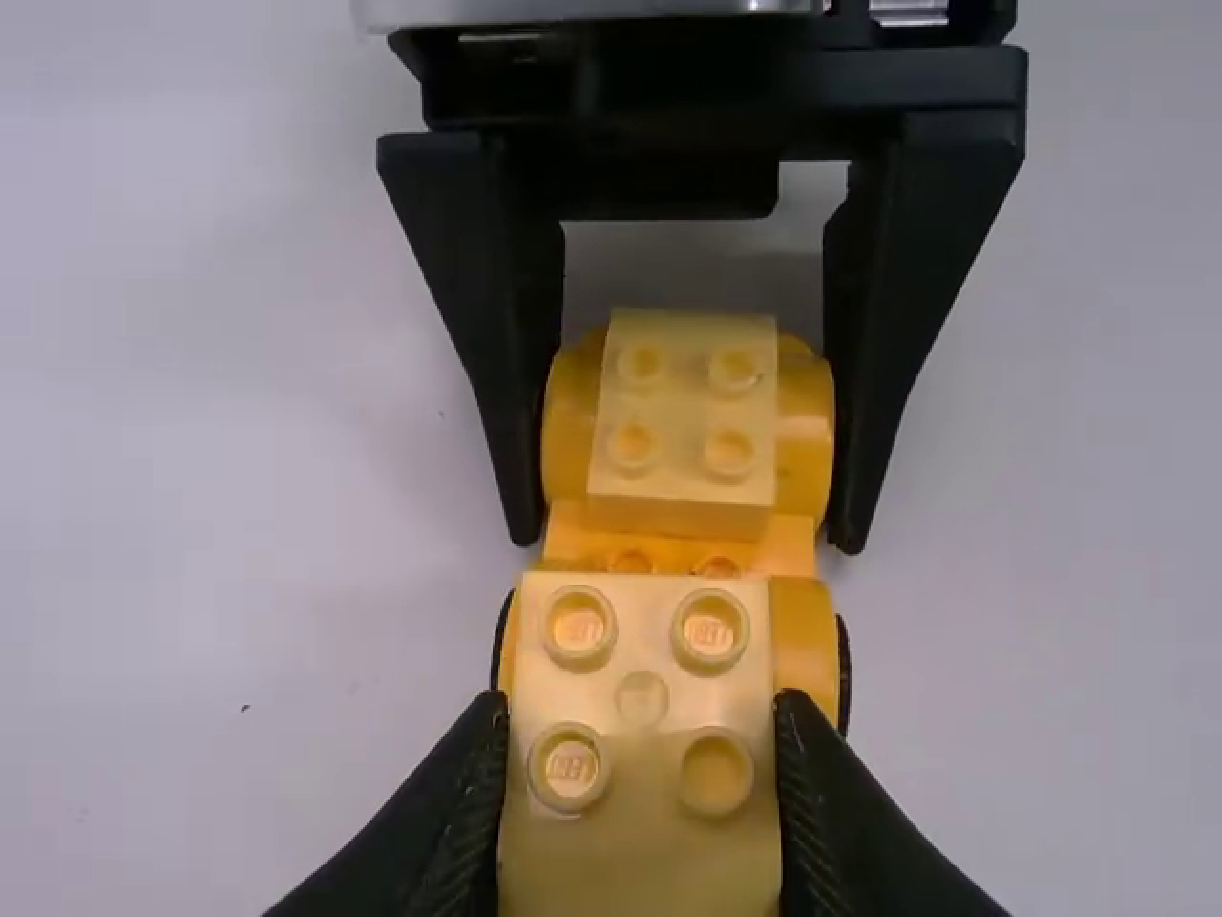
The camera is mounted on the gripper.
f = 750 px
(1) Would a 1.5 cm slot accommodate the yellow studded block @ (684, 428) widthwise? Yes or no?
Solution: No.
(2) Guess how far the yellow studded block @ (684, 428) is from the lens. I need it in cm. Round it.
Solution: 13 cm.
